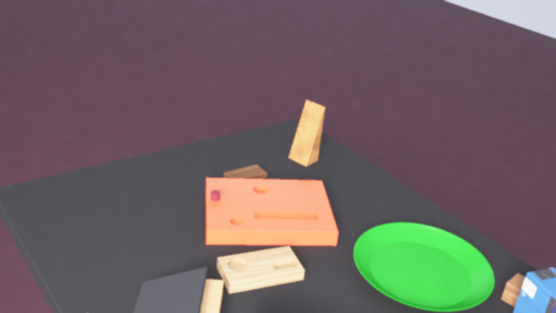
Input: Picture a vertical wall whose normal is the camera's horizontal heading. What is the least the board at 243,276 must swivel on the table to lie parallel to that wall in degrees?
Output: 21
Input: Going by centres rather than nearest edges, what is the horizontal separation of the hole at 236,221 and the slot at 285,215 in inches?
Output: 3
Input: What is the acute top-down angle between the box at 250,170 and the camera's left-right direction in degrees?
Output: 35
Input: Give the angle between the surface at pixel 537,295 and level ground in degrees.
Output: 90
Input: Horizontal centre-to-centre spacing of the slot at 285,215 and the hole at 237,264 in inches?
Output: 5
